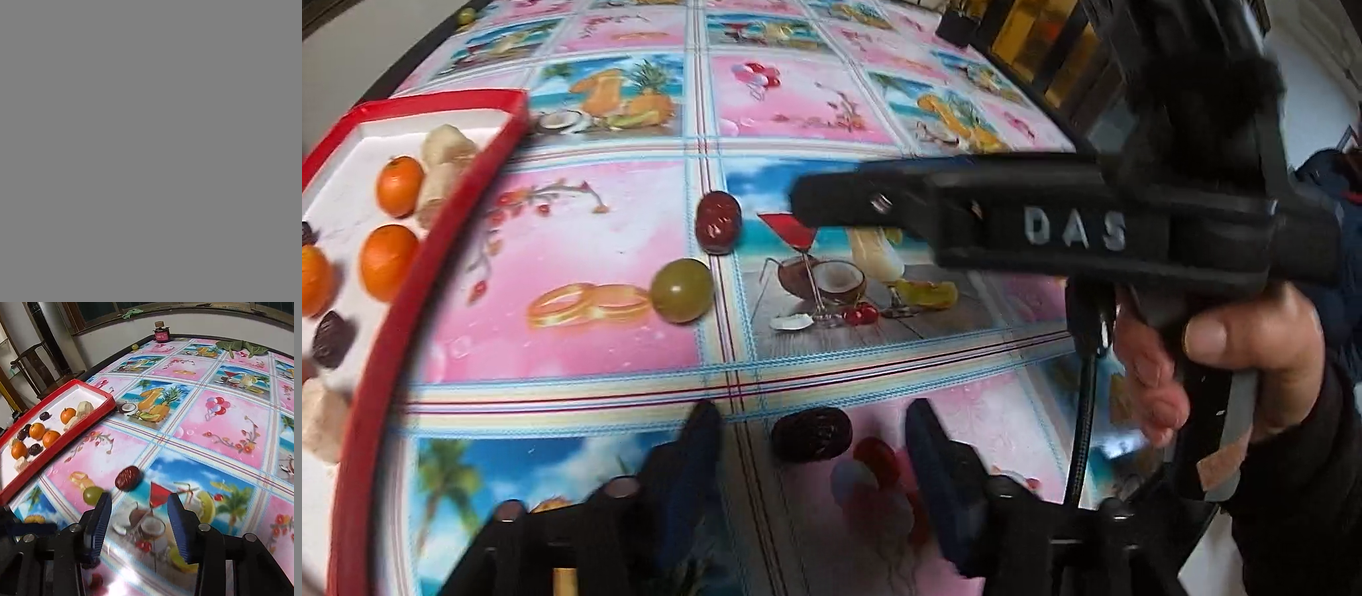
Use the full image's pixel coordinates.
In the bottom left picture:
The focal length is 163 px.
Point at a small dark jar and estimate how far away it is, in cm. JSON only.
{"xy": [161, 333], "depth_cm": 47.8}
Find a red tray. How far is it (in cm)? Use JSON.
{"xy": [34, 468], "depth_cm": 22.7}
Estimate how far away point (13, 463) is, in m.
0.276
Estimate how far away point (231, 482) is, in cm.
15.5
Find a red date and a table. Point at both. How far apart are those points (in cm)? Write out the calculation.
Red date: at (127, 477), depth ≈ 17.6 cm
Table: at (226, 415), depth ≈ 21.1 cm
Gap across the image ≈ 16.5 cm
Depth gap = 21.1 - 17.6 = 3.5 cm
Distance = √(gap across the image² + depth gap²) = √(16.5² + 3.5²) = 16.9 cm
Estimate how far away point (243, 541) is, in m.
0.062
